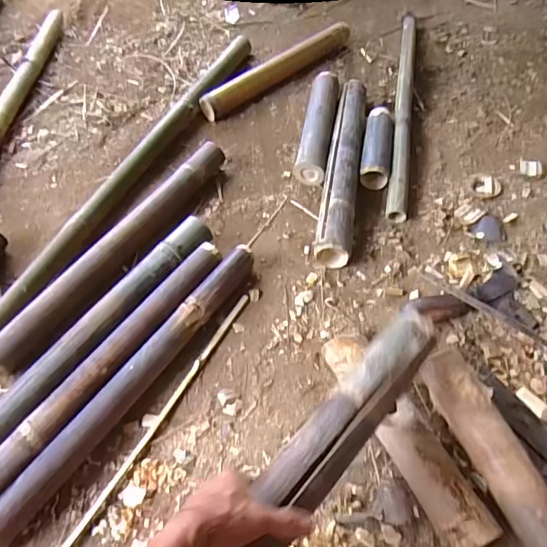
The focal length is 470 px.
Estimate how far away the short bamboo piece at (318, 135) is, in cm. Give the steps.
Edges: (327, 71), (306, 185)
Real span ~ 26.2 cm
Span in the image = sqrt((327 - 306)**2 + (185 - 71)**2) = 116 px
Distance = focal length * real span / span in the image = 470 * 26.2 / 116 = 106.2 cm
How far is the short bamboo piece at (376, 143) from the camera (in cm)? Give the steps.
Edges: (382, 106), (372, 190)
Real span ~ 18.3 cm
Span in the image = sqrt((382 - 372)**2 + (190 - 106)**2) = 85 px
Distance = focal length * real span / span in the image = 470 * 18.3 / 85 = 101.2 cm
